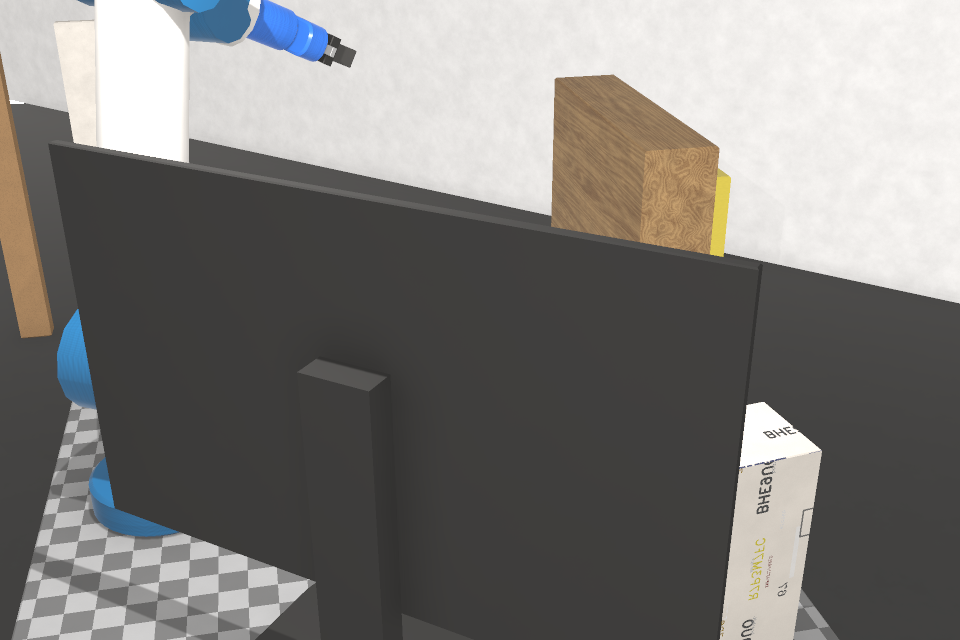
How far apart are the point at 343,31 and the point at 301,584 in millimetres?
3217

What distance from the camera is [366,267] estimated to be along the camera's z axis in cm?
66.9

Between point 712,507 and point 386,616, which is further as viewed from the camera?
point 386,616

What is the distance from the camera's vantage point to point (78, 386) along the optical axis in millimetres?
961

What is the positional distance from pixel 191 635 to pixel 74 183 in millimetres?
375

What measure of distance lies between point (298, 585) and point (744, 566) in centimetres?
38.4

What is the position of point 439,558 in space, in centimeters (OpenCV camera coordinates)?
(-2.8, 16.3, 73.7)

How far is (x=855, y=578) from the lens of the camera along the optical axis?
194.4 cm

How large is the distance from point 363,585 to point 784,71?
2.635 metres

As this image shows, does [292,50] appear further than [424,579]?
Yes

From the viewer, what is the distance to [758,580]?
2.599ft

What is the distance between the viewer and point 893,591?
6.270ft

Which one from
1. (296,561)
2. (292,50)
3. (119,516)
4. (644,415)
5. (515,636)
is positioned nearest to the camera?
(644,415)

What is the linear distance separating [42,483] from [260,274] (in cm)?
173.6

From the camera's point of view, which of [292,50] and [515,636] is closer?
[515,636]

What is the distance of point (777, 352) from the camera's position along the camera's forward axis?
274.4 centimetres

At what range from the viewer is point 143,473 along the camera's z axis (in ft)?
2.816

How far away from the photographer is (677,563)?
644mm

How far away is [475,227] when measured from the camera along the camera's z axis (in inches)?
24.37

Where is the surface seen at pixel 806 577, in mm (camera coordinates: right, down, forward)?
(588, 464, 1947)

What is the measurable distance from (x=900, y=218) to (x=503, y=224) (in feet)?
8.784

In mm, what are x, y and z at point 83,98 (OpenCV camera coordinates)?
(-1456, -813, 3971)

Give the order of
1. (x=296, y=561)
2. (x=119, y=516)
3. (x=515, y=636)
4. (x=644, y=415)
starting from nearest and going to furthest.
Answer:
1. (x=644, y=415)
2. (x=515, y=636)
3. (x=296, y=561)
4. (x=119, y=516)
